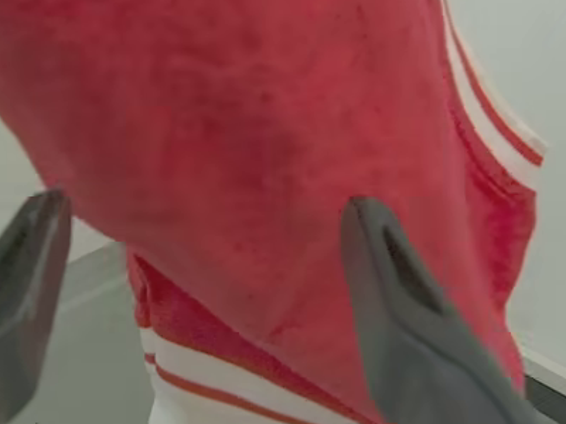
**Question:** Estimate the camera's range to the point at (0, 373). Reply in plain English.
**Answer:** In this image, the depth of the point at (0, 373) is roughly 78 mm.

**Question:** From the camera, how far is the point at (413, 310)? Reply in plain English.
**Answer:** The photo places the point at (413, 310) at a depth of 89 mm.

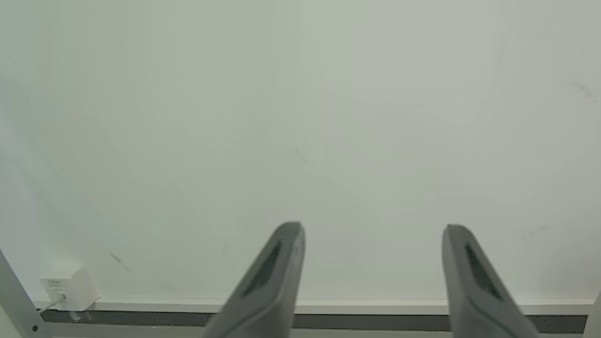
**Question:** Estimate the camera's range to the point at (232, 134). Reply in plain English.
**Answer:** In this image, the depth of the point at (232, 134) is roughly 766 mm.

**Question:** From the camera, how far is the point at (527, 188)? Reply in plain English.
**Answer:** The photo places the point at (527, 188) at a depth of 617 mm.

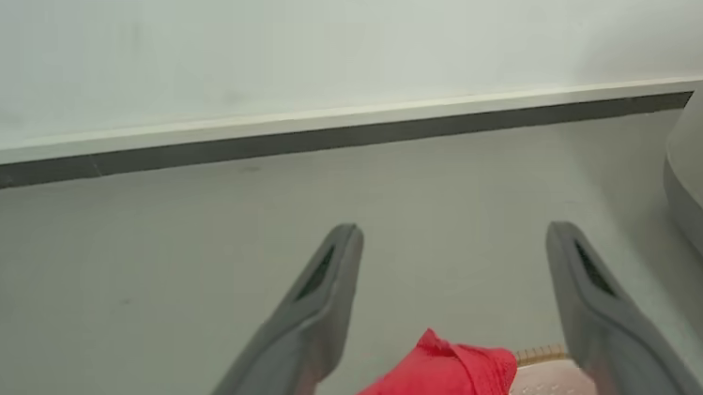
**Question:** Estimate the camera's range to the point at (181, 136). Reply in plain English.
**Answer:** In this image, the depth of the point at (181, 136) is roughly 648 mm.

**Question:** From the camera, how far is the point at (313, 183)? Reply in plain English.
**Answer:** The photo places the point at (313, 183) at a depth of 671 mm.

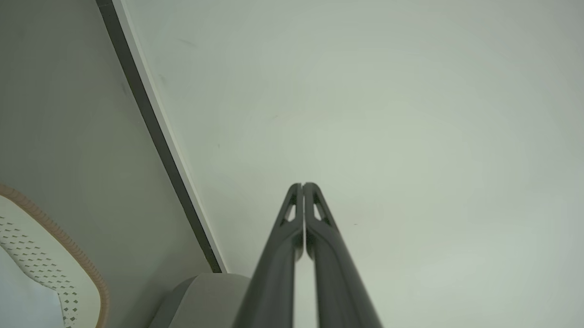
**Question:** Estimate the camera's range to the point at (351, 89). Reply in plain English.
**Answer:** In this image, the depth of the point at (351, 89) is roughly 599 mm.

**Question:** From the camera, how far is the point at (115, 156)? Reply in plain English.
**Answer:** The photo places the point at (115, 156) at a depth of 581 mm.

